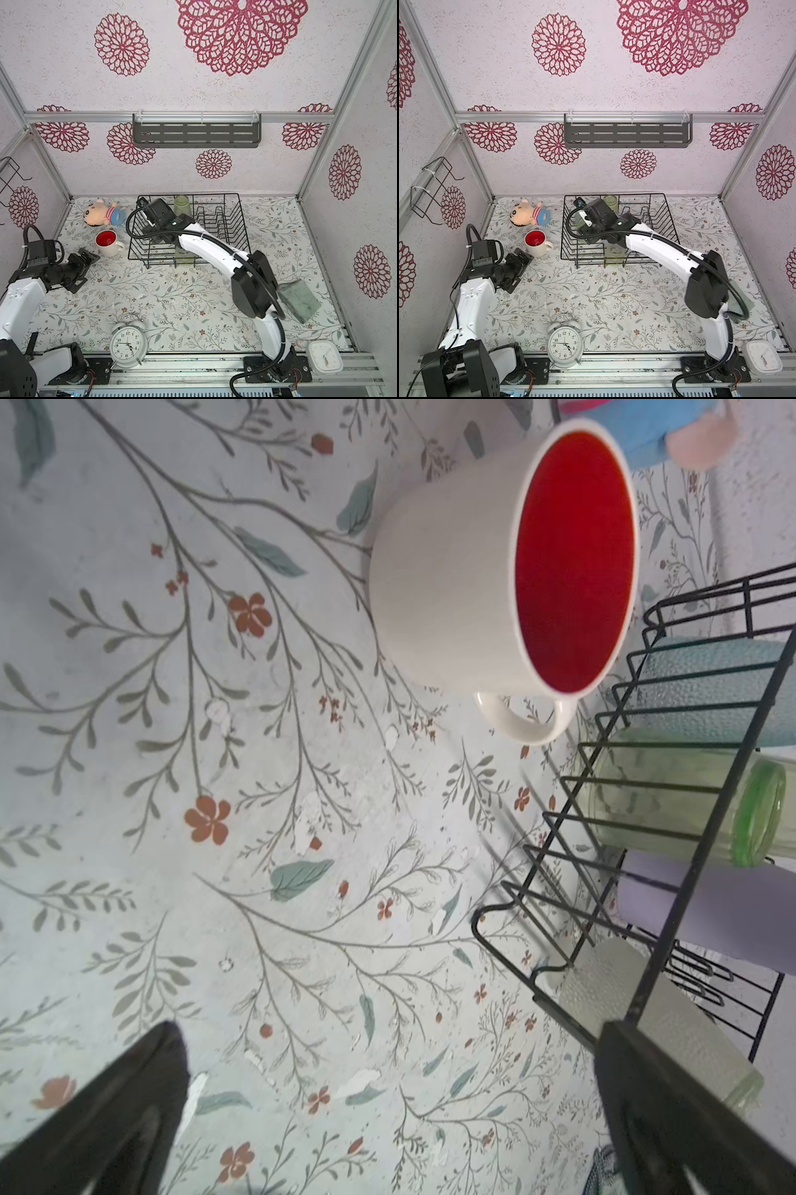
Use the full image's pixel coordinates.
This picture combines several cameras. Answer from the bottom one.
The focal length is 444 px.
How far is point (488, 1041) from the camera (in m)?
0.35
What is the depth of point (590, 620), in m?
0.19
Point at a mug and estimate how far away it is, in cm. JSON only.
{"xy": [452, 585], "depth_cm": 15.6}
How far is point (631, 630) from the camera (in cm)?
35.4
